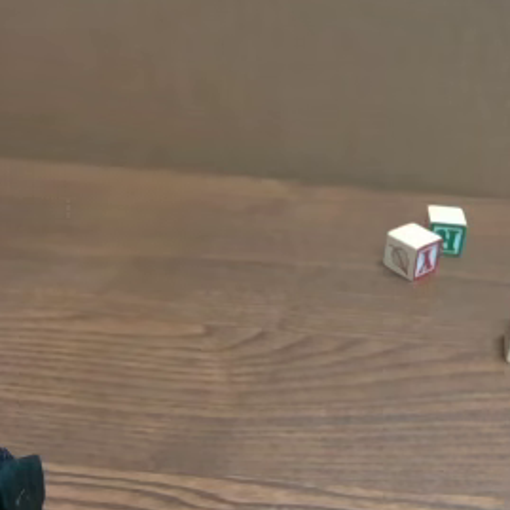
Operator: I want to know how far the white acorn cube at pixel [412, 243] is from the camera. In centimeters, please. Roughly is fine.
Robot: 46 cm
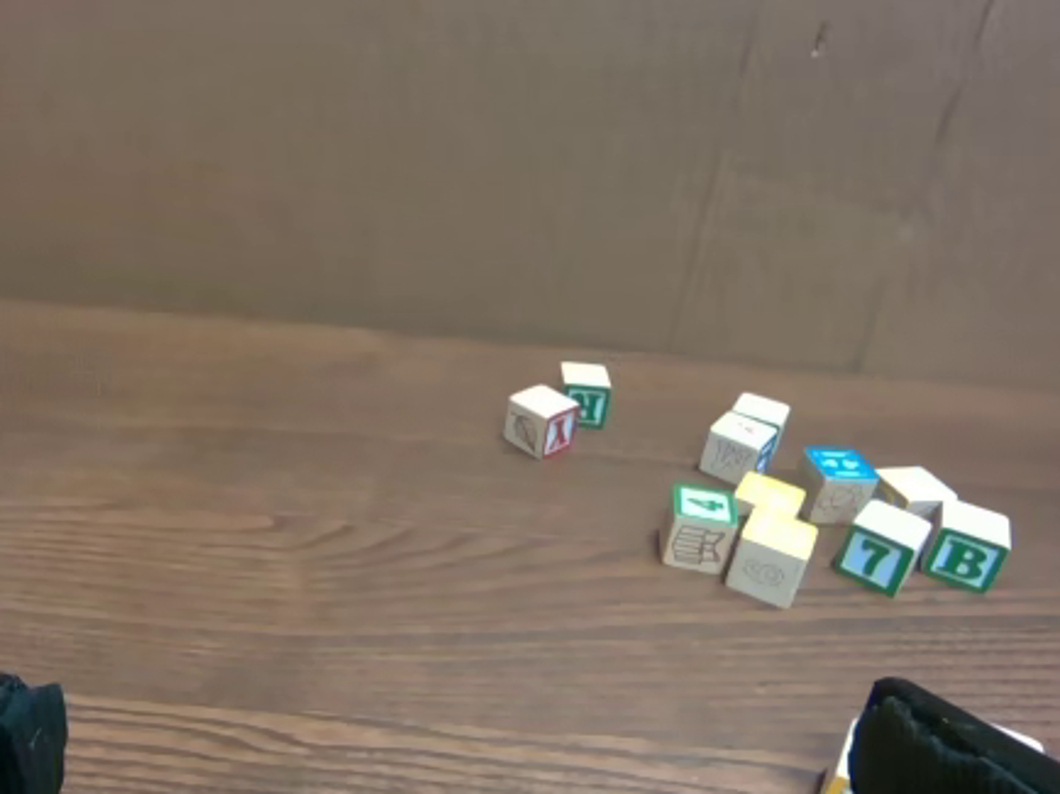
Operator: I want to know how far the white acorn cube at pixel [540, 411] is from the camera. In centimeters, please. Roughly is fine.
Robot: 46 cm
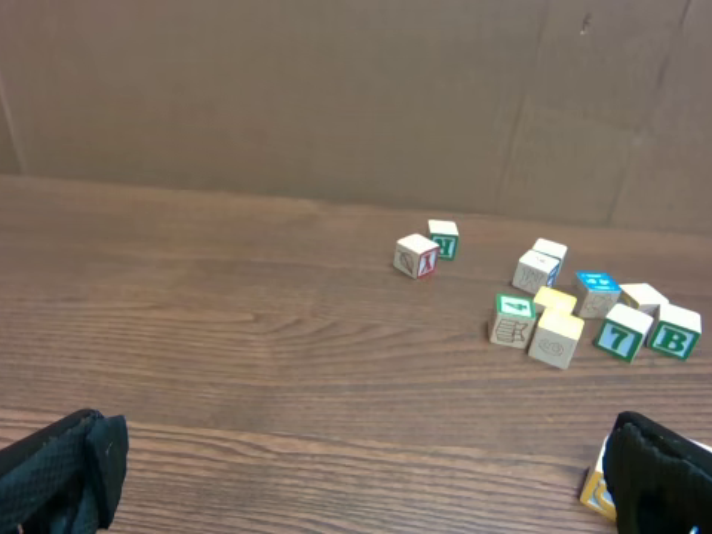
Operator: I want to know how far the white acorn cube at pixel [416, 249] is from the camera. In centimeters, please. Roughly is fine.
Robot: 46 cm
